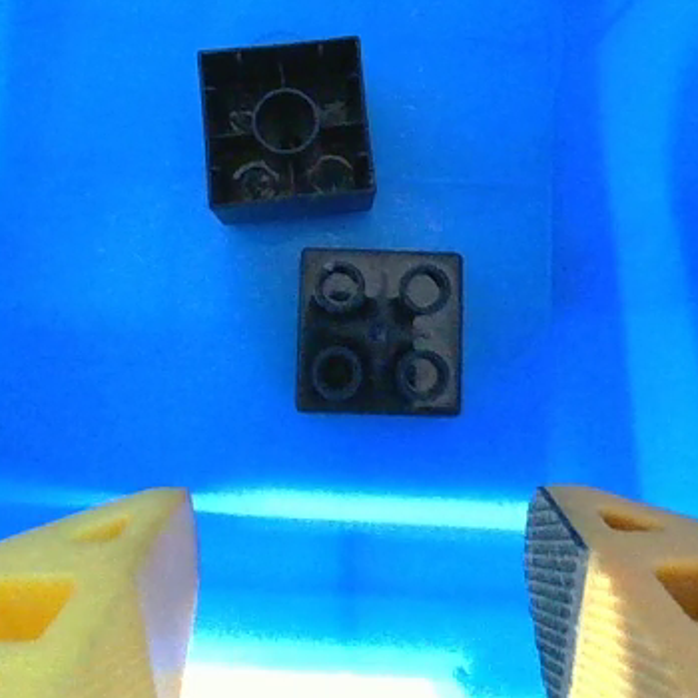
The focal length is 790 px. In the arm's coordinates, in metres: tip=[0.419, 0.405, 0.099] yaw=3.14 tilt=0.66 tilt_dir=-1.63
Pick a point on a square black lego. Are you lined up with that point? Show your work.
Square black lego: pixel (381, 312)
Where the gripper would land if lowered vertically: (349, 472)
Offset right in the picture: about 0.006 m
Offset up in the picture: about 0.031 m
Picture right, in the arm's axes = (cos(yaw), sin(yaw)) = (cos(3.14), sin(3.14)) = (-1.000, 0.002)
Picture up, in the arm's axes = (-sin(yaw), cos(yaw)) = (-0.002, -1.000)
Move = offset right * picture right + offset up * picture up = 0.006 * (-1.000, 0.002) + 0.031 * (-0.002, -1.000) = (-0.006, -0.031) m
Target = tip + move = (0.419, 0.405) + (-0.006, -0.031) = (0.413, 0.374) m
Distance to move = sqrt((-0.006)^2 + (-0.031)^2) = 0.032 m
Lined up (within 0.02 m)? 0.032 >= 0.02, so no
